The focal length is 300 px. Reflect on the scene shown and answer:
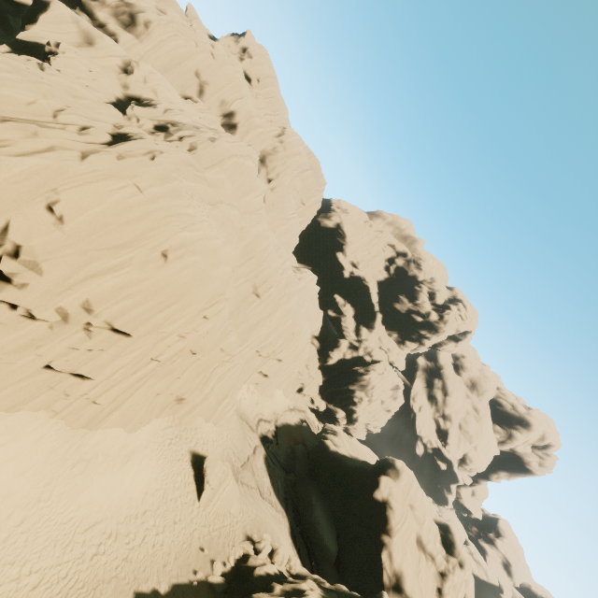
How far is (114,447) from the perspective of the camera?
1574 centimetres

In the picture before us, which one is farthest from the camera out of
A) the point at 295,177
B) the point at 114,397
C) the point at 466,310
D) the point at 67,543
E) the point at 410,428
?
the point at 410,428

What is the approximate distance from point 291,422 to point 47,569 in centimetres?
3387

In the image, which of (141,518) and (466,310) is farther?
(466,310)

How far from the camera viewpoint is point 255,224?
27.5 m

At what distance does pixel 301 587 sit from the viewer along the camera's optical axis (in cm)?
1723

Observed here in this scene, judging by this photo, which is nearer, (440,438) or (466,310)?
(466,310)

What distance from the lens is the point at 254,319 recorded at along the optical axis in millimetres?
28312

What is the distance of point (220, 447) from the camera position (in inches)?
989

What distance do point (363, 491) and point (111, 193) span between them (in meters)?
33.9

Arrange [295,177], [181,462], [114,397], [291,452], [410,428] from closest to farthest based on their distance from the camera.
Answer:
[114,397] < [181,462] < [291,452] < [295,177] < [410,428]

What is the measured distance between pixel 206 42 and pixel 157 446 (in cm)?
4087

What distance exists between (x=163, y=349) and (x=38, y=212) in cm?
836

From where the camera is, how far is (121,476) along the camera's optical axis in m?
15.5

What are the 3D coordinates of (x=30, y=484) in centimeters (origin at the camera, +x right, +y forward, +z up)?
(-1063, 1184, -734)

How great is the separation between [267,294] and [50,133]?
66.6 ft

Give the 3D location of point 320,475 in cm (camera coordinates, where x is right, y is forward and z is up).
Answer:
(245, 3338, -1966)

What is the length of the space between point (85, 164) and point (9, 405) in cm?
932

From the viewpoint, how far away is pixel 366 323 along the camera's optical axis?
57.7m

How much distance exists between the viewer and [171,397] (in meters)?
21.1

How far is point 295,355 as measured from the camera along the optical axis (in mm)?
38406

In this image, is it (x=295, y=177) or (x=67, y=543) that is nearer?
(x=67, y=543)

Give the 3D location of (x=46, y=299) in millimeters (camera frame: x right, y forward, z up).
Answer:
(-8876, 10500, -16)
